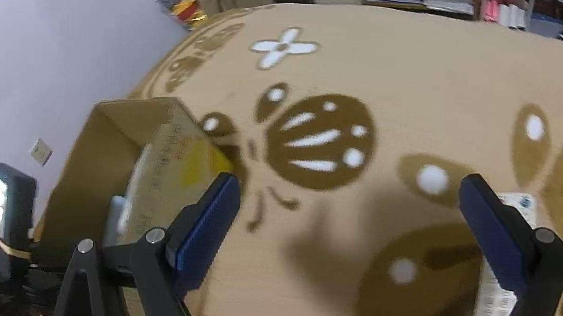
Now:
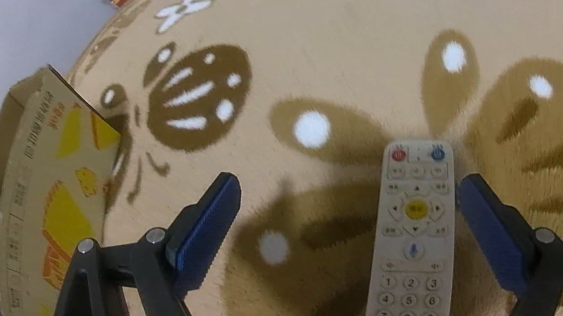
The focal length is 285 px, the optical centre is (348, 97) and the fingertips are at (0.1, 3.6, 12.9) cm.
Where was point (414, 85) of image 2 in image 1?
[506, 149]
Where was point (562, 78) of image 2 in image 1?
out of view
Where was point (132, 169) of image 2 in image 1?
[251, 200]
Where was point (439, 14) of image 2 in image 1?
[522, 88]
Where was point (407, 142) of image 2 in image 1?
[503, 193]
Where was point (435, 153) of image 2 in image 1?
[523, 202]
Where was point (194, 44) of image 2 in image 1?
[309, 89]
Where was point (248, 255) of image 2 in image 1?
[380, 277]
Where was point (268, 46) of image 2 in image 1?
[386, 103]
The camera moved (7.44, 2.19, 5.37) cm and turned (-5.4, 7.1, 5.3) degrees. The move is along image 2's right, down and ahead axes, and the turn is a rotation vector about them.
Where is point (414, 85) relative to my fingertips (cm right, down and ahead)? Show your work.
Match in image 1: (506, 149)
Lens distortion: too large to triangulate
Depth ~ 20.2 cm
Right of the camera = (x - centre x) * depth / focal length = (414 - 348) * 20.2 / 285 = 4.7 cm
Down from the camera = (y - centre y) * depth / focal length = (85 - 97) * 20.2 / 285 = -0.9 cm
From the fingertips = (right, down, depth) - fingertips = (4.7, -0.9, 20.2) - (0.1, 3.6, 12.9) = (4.6, -4.5, 7.3) cm
Between the fingers? no
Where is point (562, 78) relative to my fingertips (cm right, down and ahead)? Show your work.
Match in image 1: out of view, so can't triangulate
Depth ~ 18.4 cm
Right of the camera ~ 17.5 cm
Down from the camera ~ -1.6 cm
From the fingertips = (right, down, depth) - fingertips = (17.5, -1.6, 18.4) - (0.1, 3.6, 12.9) = (17.4, -5.2, 5.5) cm
Between the fingers? no
